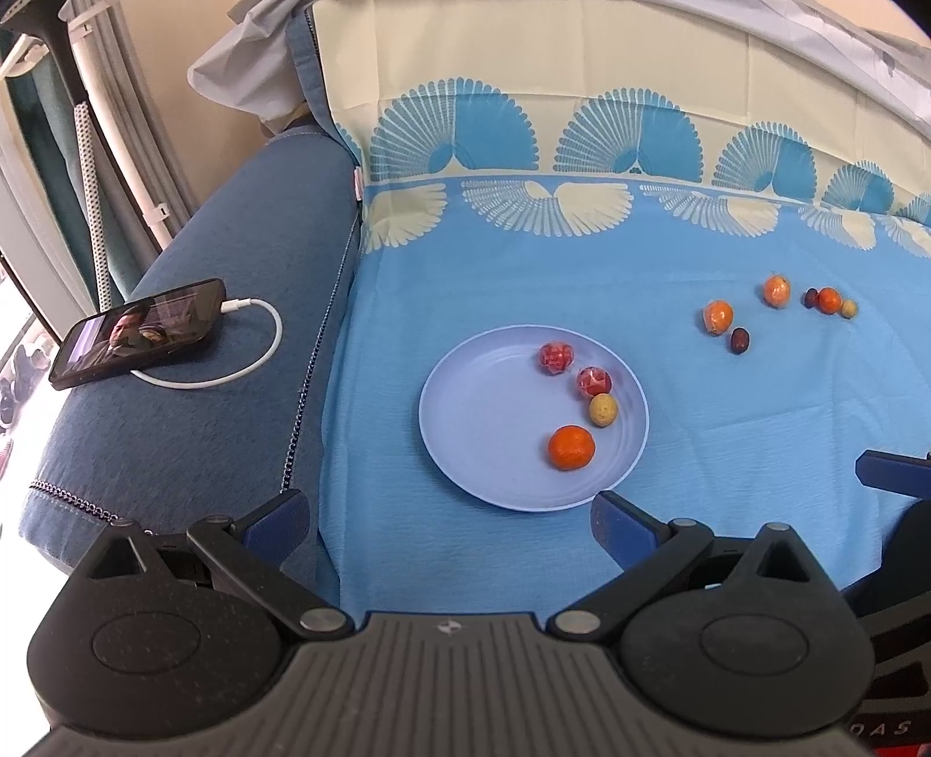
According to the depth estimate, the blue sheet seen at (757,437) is 33.6 cm from the camera.
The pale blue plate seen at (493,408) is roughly 19.8 cm across.
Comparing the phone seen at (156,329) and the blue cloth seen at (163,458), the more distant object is the phone.
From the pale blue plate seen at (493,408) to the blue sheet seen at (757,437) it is 26.1 cm.
